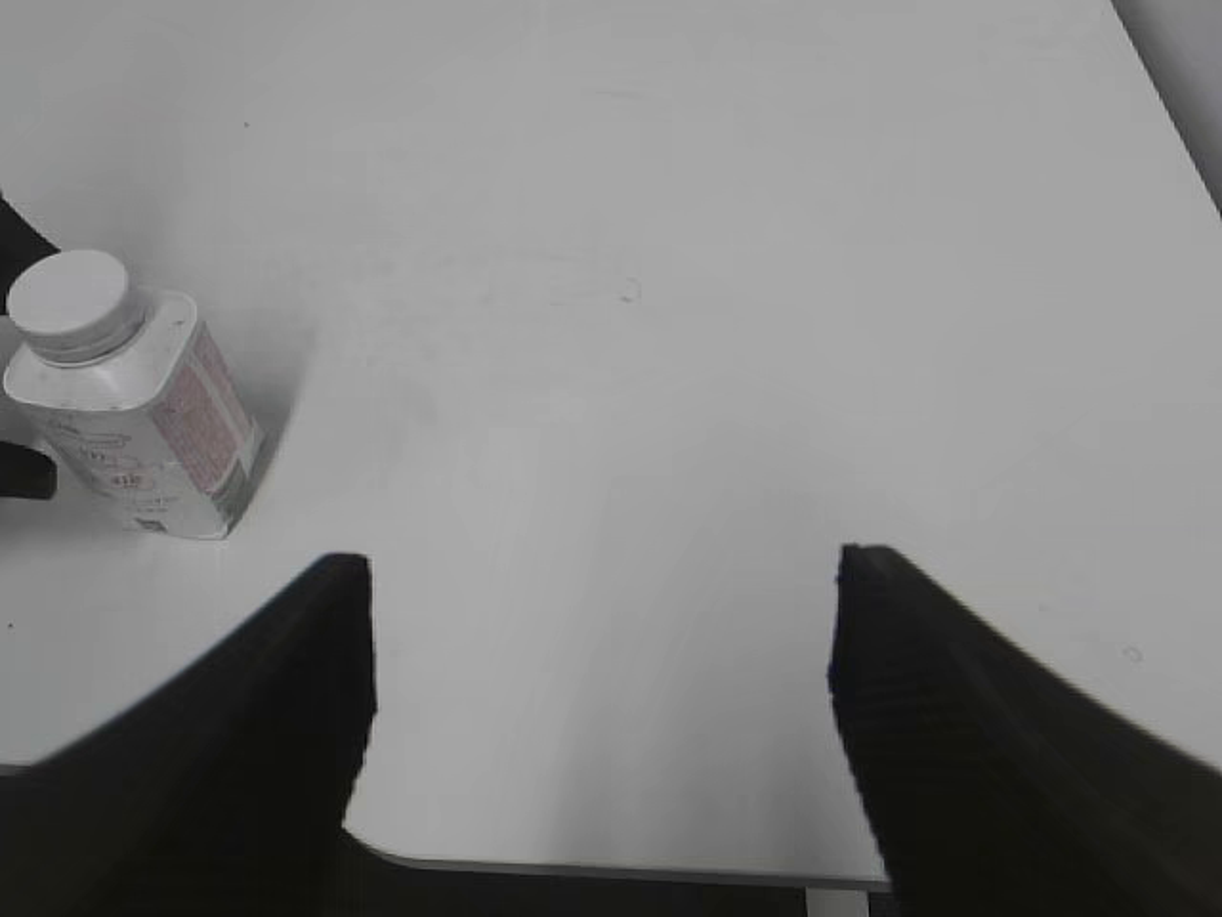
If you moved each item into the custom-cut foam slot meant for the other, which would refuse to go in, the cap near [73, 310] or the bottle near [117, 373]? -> The bottle
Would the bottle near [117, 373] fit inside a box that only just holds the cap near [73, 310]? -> No
